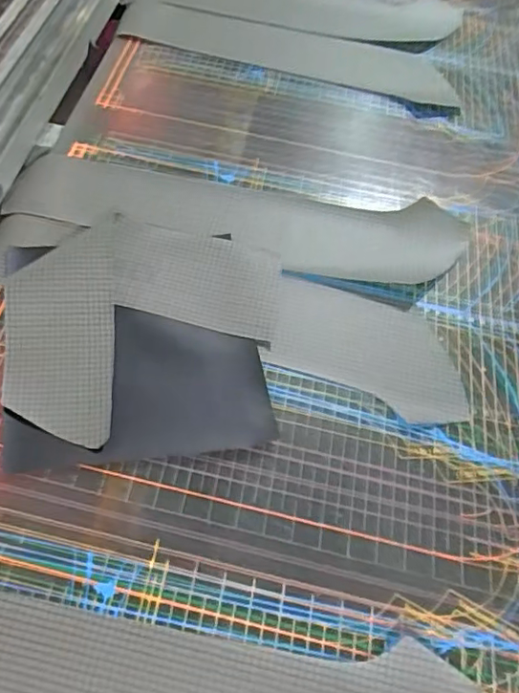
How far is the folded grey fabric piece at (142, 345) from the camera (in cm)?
45.9
